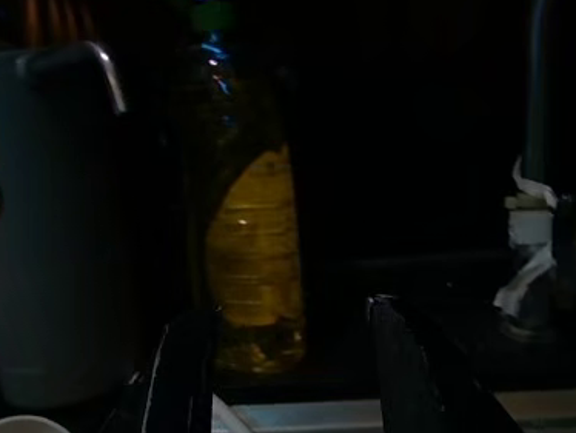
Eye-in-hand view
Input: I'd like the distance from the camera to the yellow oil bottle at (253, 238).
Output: I'd estimate 44 centimetres.
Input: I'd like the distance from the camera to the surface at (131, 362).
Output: I'd estimate 43 centimetres.
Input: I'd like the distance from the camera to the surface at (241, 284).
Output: I'd estimate 45 centimetres.
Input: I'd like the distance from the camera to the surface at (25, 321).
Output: I'd estimate 39 centimetres.
